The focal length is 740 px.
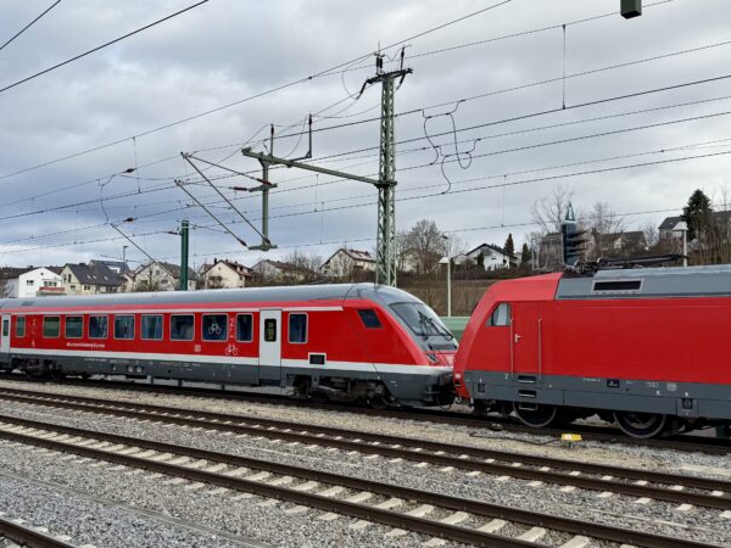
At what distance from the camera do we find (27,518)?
331 inches

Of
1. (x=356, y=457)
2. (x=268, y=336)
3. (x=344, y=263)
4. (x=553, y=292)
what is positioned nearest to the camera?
(x=356, y=457)

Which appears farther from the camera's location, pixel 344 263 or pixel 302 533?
pixel 344 263

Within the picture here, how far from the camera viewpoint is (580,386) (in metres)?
13.5

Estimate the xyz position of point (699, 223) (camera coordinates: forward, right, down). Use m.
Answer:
(51.67, 23.27, -3.51)

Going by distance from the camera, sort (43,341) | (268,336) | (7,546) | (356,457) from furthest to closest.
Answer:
(43,341)
(268,336)
(356,457)
(7,546)

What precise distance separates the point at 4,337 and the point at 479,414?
2086 centimetres

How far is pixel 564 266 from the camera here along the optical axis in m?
15.2

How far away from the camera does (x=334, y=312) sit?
1814 centimetres

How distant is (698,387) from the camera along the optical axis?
12.2m

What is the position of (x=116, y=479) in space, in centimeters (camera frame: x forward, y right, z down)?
(1055, -353, 291)

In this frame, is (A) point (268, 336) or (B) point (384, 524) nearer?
(B) point (384, 524)

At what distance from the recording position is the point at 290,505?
902 cm

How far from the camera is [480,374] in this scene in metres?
14.9

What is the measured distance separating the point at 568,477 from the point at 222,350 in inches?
501

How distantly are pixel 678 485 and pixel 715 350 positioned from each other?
3.20m

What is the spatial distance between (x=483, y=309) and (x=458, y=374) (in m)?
1.45

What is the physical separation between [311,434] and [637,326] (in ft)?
20.6

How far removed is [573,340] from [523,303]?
49.8 inches

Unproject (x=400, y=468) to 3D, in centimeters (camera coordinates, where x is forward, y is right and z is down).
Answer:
(1107, 52, 289)

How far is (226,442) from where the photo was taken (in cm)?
1352

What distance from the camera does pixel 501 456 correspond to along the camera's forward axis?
11384mm

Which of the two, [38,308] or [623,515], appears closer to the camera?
[623,515]
